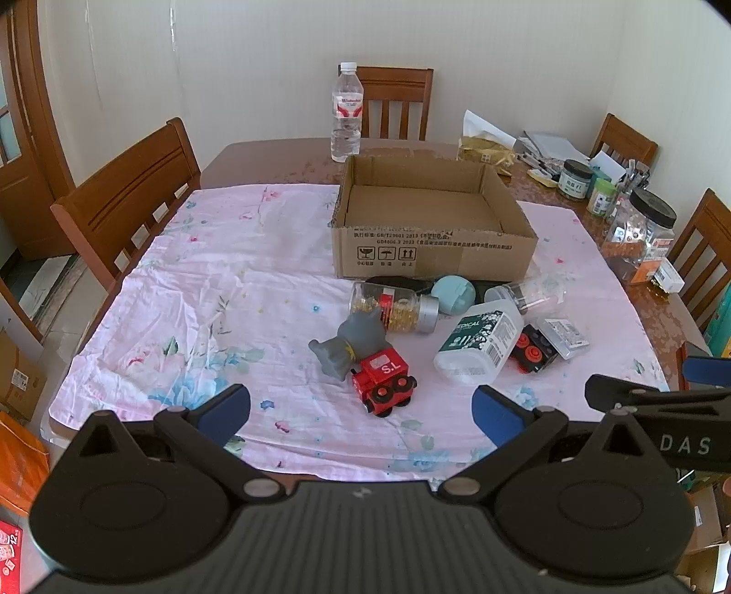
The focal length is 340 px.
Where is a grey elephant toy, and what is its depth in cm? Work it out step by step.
Location: (361, 335)
Opposite edges: (321, 364), (382, 323)
Size in pixels = √((382 − 321)² + (364 − 323)²) = 73 px
Real size ≈ 7.0 cm
Distance = focal length × real size / size in pixels = 340 × 7.0 / 73 = 32.6 cm
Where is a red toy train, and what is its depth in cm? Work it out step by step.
Location: (384, 384)
Opposite edges: (369, 356), (397, 405)
Size in pixels = √((397 − 369)² + (405 − 356)²) = 56 px
Real size ≈ 5.2 cm
Distance = focal length × real size / size in pixels = 340 × 5.2 / 56 = 31.6 cm
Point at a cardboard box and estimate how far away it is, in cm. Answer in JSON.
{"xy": [415, 217], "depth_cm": 50.7}
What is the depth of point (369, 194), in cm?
55.2
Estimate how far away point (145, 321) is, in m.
0.363
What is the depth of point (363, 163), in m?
0.548
